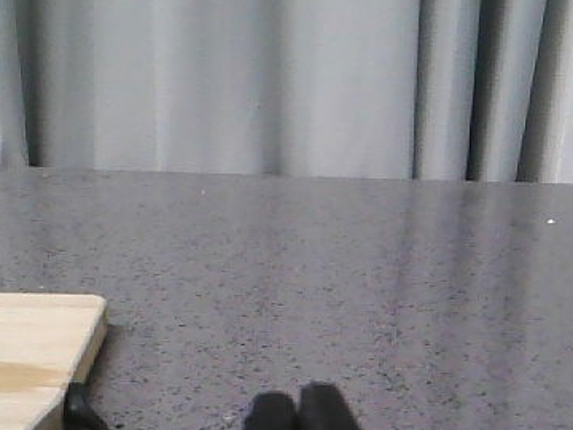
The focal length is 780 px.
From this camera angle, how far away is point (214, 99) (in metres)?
0.69

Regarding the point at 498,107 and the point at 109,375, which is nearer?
the point at 109,375

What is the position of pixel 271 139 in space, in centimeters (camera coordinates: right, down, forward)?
(-1.4, -6.9, 71.3)

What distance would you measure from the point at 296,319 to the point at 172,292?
7.7 cm

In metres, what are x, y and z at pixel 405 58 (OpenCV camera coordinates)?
(0.103, -0.136, 0.680)

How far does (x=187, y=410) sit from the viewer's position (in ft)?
1.07

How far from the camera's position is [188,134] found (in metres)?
0.70

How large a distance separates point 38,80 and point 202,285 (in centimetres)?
34.0

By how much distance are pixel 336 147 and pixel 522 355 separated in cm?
36.2

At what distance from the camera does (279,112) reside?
2.325ft

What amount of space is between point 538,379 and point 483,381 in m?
0.03

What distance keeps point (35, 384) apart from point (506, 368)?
8.38 inches

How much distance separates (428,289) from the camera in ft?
1.52

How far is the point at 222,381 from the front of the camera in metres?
0.35

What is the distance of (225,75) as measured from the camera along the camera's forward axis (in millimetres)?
684

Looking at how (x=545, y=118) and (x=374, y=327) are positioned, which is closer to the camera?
(x=374, y=327)

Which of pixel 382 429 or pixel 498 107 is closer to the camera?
pixel 382 429

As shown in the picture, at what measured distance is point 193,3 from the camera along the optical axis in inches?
26.07

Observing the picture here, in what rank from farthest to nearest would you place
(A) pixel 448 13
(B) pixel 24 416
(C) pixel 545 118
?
(C) pixel 545 118
(A) pixel 448 13
(B) pixel 24 416

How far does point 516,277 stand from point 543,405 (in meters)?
0.16

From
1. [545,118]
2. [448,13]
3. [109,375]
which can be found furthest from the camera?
[545,118]

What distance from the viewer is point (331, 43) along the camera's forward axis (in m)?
0.68

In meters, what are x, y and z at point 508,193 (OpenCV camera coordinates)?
(0.194, -0.019, 0.677)
